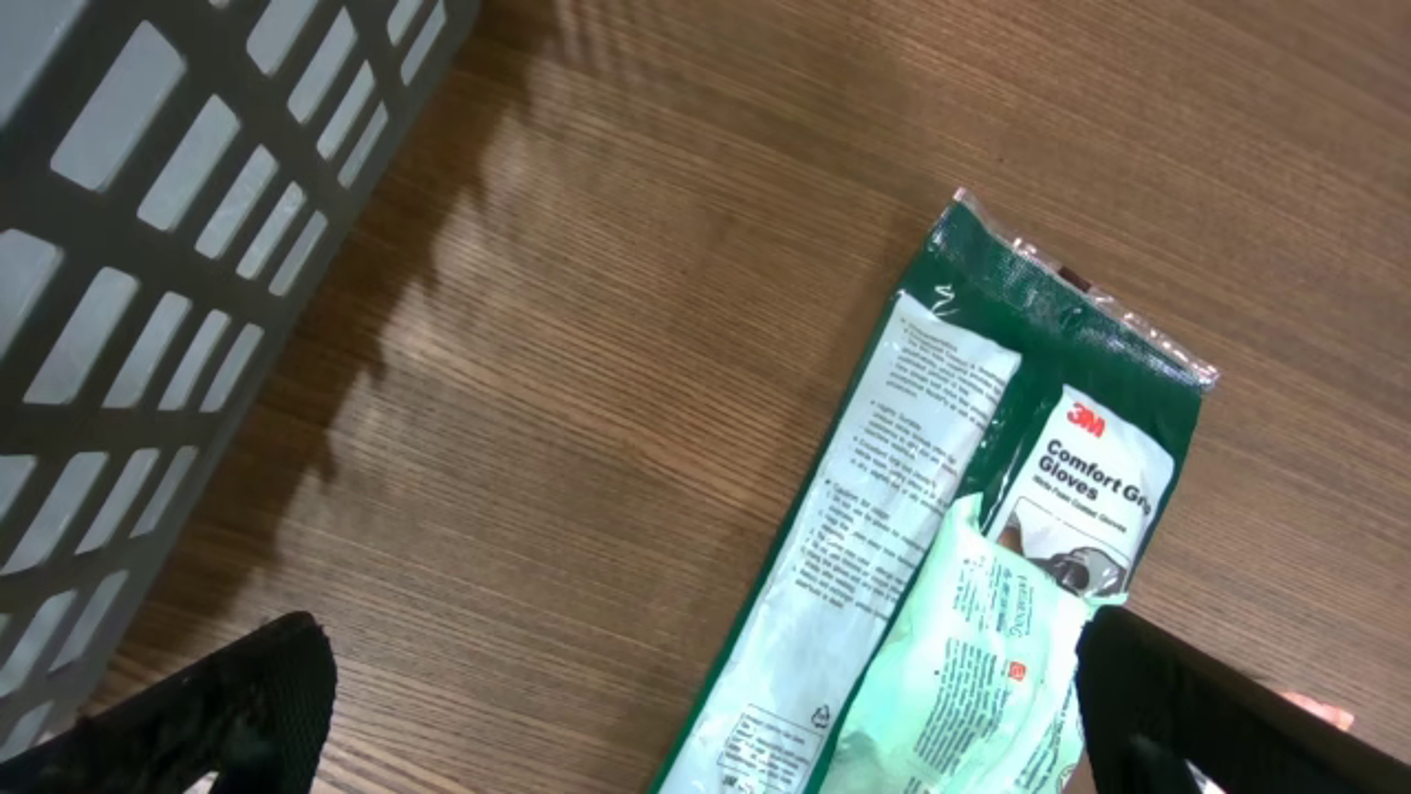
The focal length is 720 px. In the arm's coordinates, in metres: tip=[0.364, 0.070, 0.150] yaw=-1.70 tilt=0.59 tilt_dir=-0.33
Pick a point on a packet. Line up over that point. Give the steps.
Packet: at (1021, 404)
Going straight down, the gripper lands at: (643, 549)
Gap right in the picture ≈ 0.140 m
Gap up in the picture ≈ 0.055 m
Picture right, in the arm's axes = (cos(yaw), sin(yaw)) = (cos(-1.70), sin(-1.70)) = (-0.129, -0.992)
Picture up, in the arm's axes = (-sin(yaw), cos(yaw)) = (0.992, -0.129)
Move = gap right · picture right + gap up · picture up = 0.140 · (-0.129, -0.992) + 0.055 · (0.992, -0.129) = (0.036, -0.146) m
Goal = tip + move = (0.364, 0.070) + (0.036, -0.146) = (0.400, -0.076) m
Length of the move = √(0.036² + (-0.146)²) = 0.150 m
Lined up already (within 0.02 m)? 0.150 ≥ 0.02, so no
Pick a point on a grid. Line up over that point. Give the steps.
Grid: at (208, 117)
Going straight down, the gripper lands at: (643, 549)
Gap right in the picture ≈ -0.089 m
Gap up in the picture ≈ 0.090 m
Picture right, in the arm's axes = (cos(yaw), sin(yaw)) = (cos(-1.70), sin(-1.70)) = (-0.129, -0.992)
Picture up, in the arm's axes = (-sin(yaw), cos(yaw)) = (0.992, -0.129)
Move = gap right · picture right + gap up · picture up = -0.089 · (-0.129, -0.992) + 0.090 · (0.992, -0.129) = (0.101, 0.077) m
Goal = tip + move = (0.364, 0.070) + (0.101, 0.077) = (0.465, 0.147) m
Length of the move = √(0.101² + 0.077²) = 0.127 m
Lined up already (within 0.02 m)? 0.127 ≥ 0.02, so no
